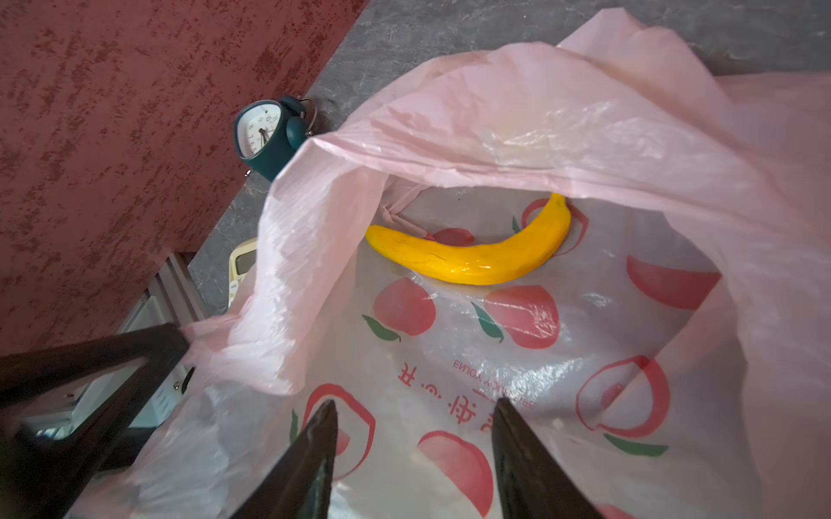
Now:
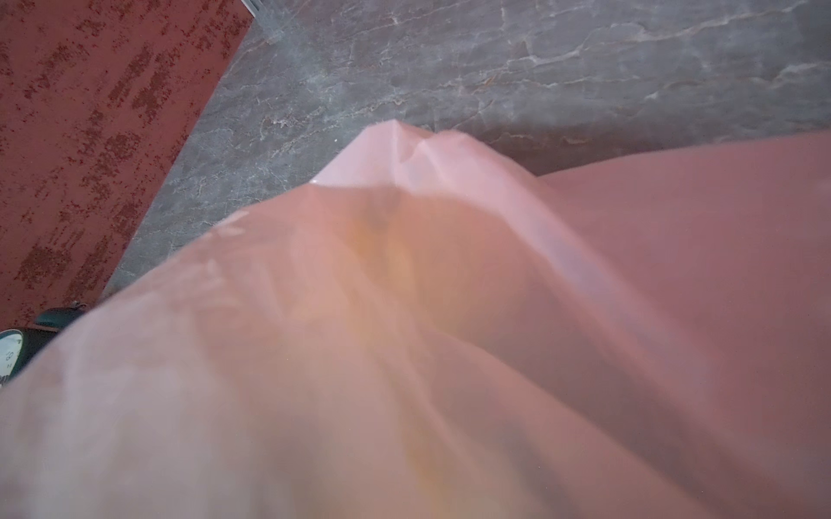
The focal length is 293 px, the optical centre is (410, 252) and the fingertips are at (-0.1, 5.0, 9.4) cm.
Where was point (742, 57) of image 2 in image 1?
out of view
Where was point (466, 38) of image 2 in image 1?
out of view
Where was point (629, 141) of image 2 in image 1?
[780, 65]
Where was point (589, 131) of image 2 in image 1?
[751, 50]
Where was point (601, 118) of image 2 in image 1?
[767, 42]
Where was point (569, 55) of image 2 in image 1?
out of view
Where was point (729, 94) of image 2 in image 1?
out of view
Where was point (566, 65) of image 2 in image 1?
out of view
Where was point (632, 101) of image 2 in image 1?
[800, 34]
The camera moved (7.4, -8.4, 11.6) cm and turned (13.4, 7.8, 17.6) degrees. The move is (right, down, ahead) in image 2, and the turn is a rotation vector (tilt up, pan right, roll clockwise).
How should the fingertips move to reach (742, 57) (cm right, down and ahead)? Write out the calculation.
In image 1: out of view, so can't triangulate
Estimated depth ≈ 14.8 cm
Right of the camera ≈ 16.9 cm
Down from the camera ≈ -9.2 cm
Offset = (right, down, depth) - fingertips = (16.9, -9.2, 14.8) - (-0.1, 5.0, 9.4) = (17.0, -14.2, 5.4) cm
Would closing now pinch that exact spot? no
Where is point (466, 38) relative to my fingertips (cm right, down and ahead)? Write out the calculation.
In image 1: out of view, so can't triangulate
Estimated depth ≈ 22.7 cm
Right of the camera ≈ 4.4 cm
Down from the camera ≈ -15.6 cm
Offset = (right, down, depth) - fingertips = (4.4, -15.6, 22.7) - (-0.1, 5.0, 9.4) = (4.5, -20.6, 13.3) cm
Would closing now pinch that exact spot? no
